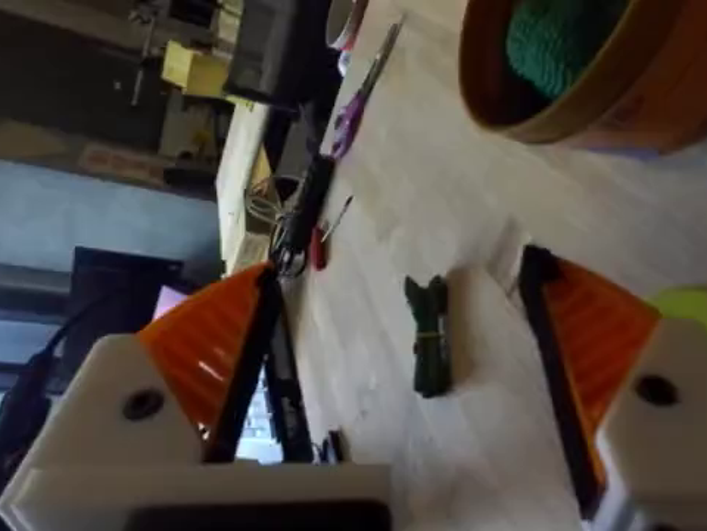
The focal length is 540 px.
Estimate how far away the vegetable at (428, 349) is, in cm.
45.7
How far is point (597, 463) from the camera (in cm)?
13.3
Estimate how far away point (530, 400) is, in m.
0.349
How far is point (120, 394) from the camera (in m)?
0.130
